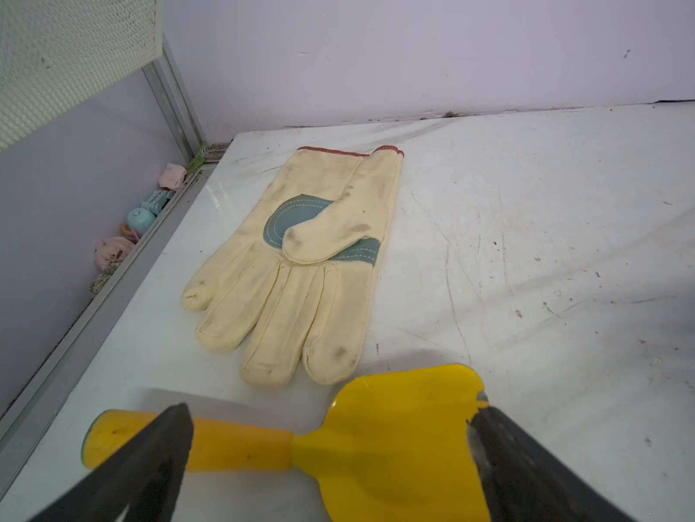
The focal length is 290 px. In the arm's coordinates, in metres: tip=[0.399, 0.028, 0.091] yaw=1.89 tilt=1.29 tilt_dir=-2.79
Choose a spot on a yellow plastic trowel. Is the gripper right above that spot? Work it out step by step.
Yellow plastic trowel: pixel (377, 433)
Where the gripper would land: (352, 478)
Error right in the image ~ 0.013 m
Error up in the image ~ 0.018 m
Image right, in the arm's axes = (cos(yaw), sin(yaw)) = (cos(1.89), sin(1.89)) = (-0.314, 0.949)
Image up, in the arm's axes = (-sin(yaw), cos(yaw)) = (-0.949, -0.314)
Move = error right * image right + error up * image up = 0.013 * (-0.314, 0.949) + 0.018 * (-0.949, -0.314) = (-0.021, 0.007) m
Target = tip + move = (0.399, 0.028) + (-0.021, 0.007) = (0.378, 0.035) m
Distance to move = sqrt((-0.021)**2 + 0.007**2) = 0.022 m
Lined up (within 0.02 m)? 0.022 >= 0.02, so no
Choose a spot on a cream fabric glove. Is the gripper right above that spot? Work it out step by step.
Cream fabric glove: pixel (304, 272)
Where the gripper would land: (352, 478)
Error right in the image ~ -0.031 m
Error up in the image ~ 0.121 m
Image right, in the arm's axes = (cos(yaw), sin(yaw)) = (cos(1.89), sin(1.89)) = (-0.314, 0.949)
Image up, in the arm's axes = (-sin(yaw), cos(yaw)) = (-0.949, -0.314)
Move = error right * image right + error up * image up = -0.031 * (-0.314, 0.949) + 0.121 * (-0.949, -0.314) = (-0.105, -0.067) m
Target = tip + move = (0.399, 0.028) + (-0.105, -0.067) = (0.294, -0.039) m
Distance to move = sqrt((-0.105)**2 + (-0.067)**2) = 0.125 m
Lined up (within 0.02 m)? 0.125 >= 0.02, so no
